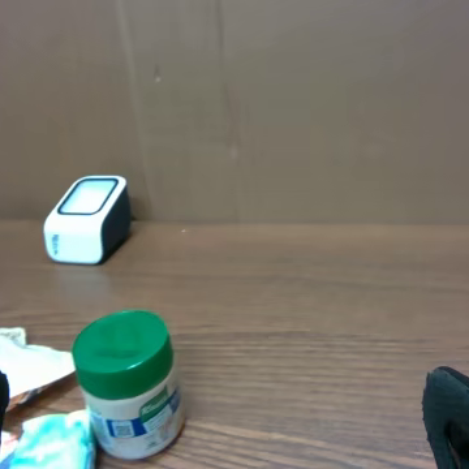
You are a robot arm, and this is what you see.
Measure the gap from the fingertips to the green-lidded jar at column 129, row 383.
about 0.19 metres
